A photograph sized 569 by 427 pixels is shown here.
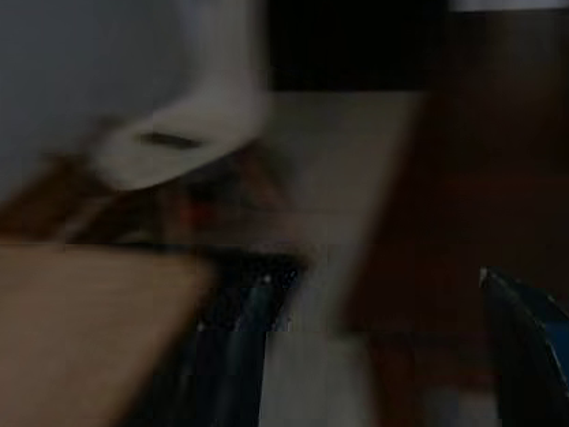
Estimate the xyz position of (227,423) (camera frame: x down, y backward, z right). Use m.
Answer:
(0.027, -0.073, -0.007)

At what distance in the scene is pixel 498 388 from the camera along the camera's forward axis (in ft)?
0.31

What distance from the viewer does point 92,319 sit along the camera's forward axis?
0.36 metres

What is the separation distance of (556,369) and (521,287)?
21 millimetres

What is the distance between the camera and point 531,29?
2.536 feet

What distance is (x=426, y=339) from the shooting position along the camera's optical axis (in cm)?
31.8

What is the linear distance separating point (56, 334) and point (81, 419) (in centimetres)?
7.5

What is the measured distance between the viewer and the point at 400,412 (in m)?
0.37

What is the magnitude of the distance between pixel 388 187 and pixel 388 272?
4.05 inches

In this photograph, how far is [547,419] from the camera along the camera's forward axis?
0.07 meters

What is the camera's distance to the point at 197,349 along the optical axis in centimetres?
8.3

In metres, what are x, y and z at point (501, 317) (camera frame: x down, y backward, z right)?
(0.018, -0.095, 0.038)

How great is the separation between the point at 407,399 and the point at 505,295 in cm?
29.2

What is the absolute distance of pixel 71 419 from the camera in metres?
0.30

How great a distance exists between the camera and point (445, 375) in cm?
33.4

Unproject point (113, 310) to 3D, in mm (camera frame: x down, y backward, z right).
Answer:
(61, -361, -107)

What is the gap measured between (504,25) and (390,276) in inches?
23.60

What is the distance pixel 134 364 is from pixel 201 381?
10.25 inches
